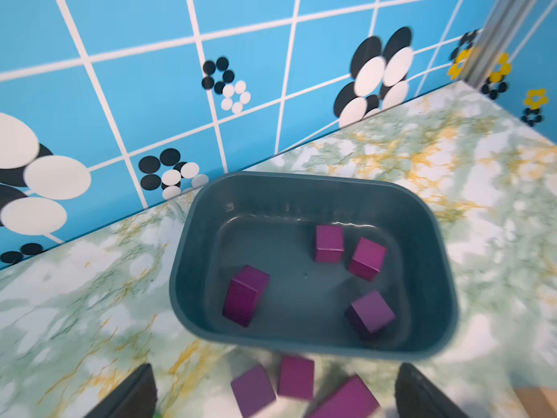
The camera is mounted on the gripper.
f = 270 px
[request] Which way is the long purple brick located at (x=351, y=404), left or right of the gripper jaws?
A. right
B. left
[reply] A
[request] wrist camera vertical offset from the tool axis to the long purple brick located at (x=351, y=404)
A. 141 mm up
B. 141 mm down
[reply] B
[request] Estimate how much forward motion is left before the fingertips come level with the long purple brick located at (x=351, y=404).
A. 53 mm
B. 77 mm
[reply] B
